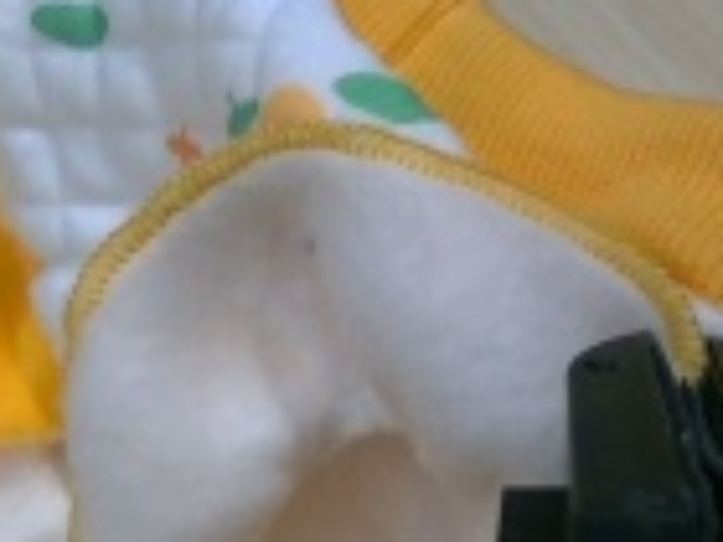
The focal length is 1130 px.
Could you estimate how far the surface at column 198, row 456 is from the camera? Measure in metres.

0.124 m

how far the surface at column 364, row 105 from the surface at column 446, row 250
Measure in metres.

0.024 m

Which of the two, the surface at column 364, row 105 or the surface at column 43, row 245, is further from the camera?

the surface at column 43, row 245

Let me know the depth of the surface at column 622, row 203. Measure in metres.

0.092 m

